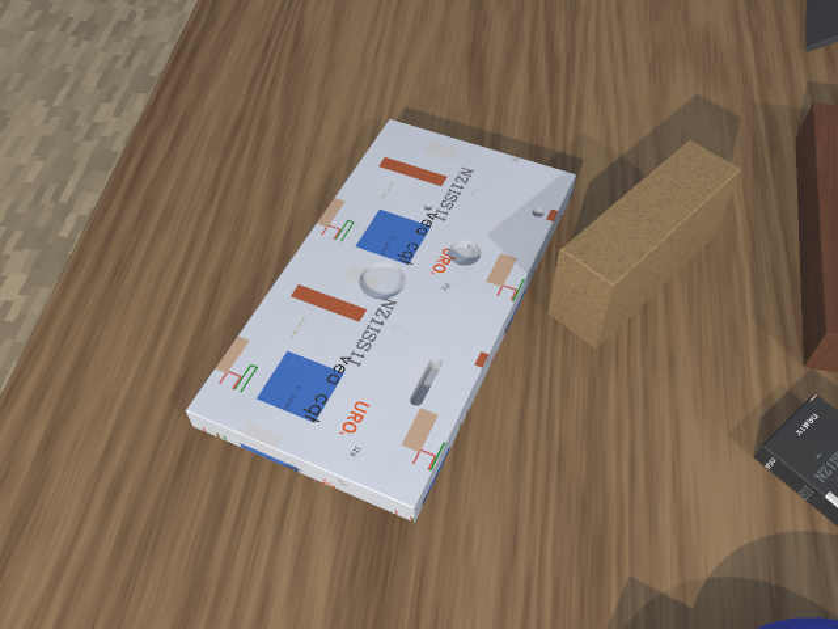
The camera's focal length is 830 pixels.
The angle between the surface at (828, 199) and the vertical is 90 degrees.
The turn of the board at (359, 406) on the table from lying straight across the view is 65 degrees.
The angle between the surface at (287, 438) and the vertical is 90 degrees.
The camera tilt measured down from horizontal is 54 degrees.
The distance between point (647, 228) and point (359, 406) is 15 centimeters.
